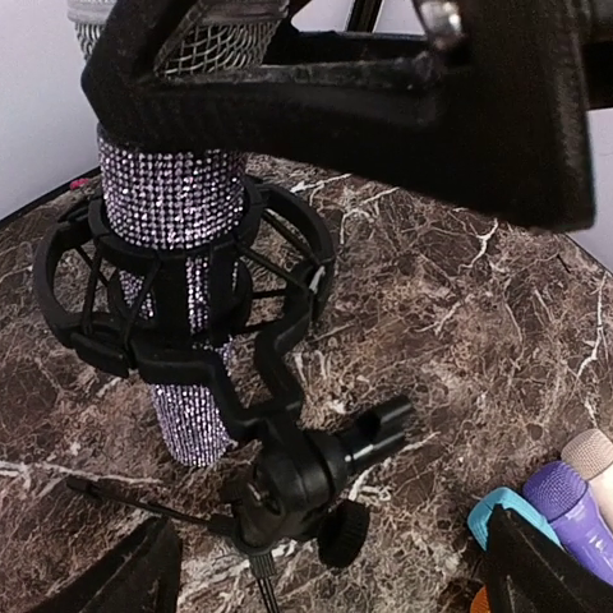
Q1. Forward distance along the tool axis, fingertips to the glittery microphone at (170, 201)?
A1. around 0.042 m

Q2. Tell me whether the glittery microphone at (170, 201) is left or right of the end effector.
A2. left

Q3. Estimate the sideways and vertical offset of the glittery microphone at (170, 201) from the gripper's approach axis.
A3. 0.041 m left, then 0.069 m up

